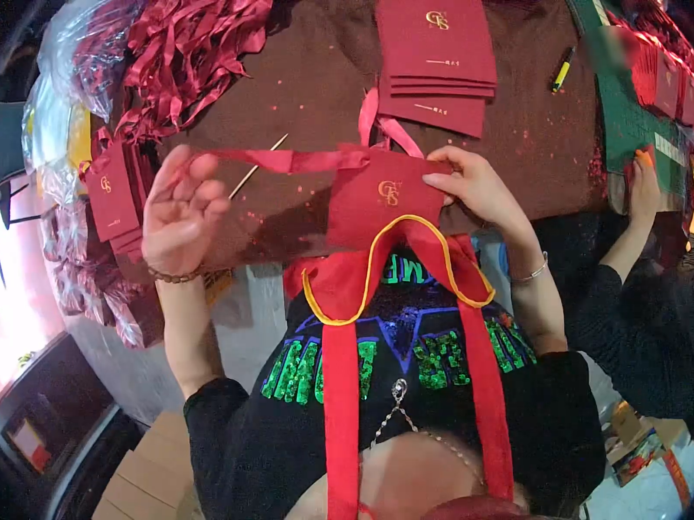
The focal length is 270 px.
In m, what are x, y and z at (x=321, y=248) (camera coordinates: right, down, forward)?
(-0.034, -0.016, 0.359)

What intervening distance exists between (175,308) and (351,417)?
226 millimetres

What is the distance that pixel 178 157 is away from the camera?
0.472ft

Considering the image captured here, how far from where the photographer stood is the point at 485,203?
0.854ft

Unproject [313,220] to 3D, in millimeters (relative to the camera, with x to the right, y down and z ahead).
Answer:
(-44, -52, 349)

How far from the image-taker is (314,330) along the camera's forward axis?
204 millimetres

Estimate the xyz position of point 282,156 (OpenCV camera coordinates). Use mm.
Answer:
(-56, -89, 214)

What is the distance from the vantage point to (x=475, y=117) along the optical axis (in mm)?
280

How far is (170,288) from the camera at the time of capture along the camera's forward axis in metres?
0.24

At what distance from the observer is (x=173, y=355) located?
0.890 ft

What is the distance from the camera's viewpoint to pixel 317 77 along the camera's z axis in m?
0.29

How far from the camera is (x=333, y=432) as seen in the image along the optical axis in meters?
0.15

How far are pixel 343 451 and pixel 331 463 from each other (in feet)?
0.04

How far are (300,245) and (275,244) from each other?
37 mm

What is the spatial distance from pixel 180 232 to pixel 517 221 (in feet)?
1.08

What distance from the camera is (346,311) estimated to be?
0.21 m

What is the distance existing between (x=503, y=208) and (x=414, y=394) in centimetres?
21.6
